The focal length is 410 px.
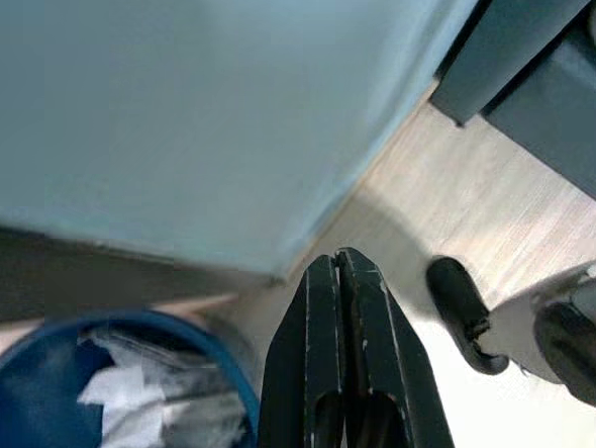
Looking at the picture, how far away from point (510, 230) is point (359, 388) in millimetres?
680

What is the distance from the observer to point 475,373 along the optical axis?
648 millimetres

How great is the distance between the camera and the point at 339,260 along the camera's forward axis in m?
0.10

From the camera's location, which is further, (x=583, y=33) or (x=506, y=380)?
(x=506, y=380)

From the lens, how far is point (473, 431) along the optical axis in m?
0.64

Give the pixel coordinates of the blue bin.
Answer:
(39, 359)

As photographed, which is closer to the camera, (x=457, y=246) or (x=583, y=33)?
(x=583, y=33)

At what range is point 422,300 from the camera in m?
0.66

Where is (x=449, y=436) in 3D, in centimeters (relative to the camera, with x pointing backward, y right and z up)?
(-6.0, 2.2, -3.1)

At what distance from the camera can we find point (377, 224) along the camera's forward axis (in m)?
0.67

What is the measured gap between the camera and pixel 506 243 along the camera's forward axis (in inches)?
25.90

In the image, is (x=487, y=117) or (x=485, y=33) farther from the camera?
(x=487, y=117)

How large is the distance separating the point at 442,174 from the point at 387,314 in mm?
640

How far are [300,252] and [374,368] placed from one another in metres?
0.59

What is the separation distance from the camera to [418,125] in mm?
677

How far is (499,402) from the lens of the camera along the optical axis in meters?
0.64

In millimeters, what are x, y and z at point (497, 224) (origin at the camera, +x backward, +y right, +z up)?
(-661, 324, 0)

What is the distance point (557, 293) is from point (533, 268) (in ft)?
1.19
